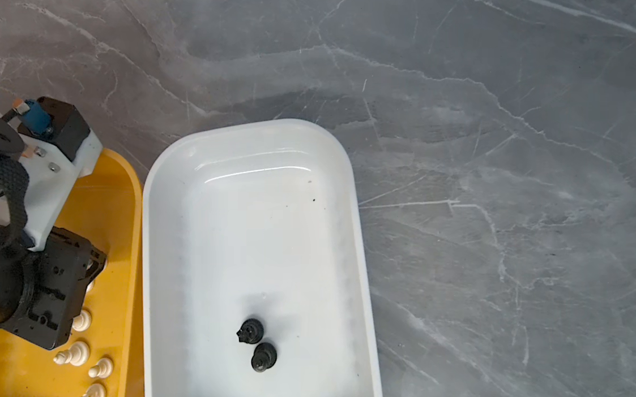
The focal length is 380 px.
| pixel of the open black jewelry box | not in frame |
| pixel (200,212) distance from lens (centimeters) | 34.2 |
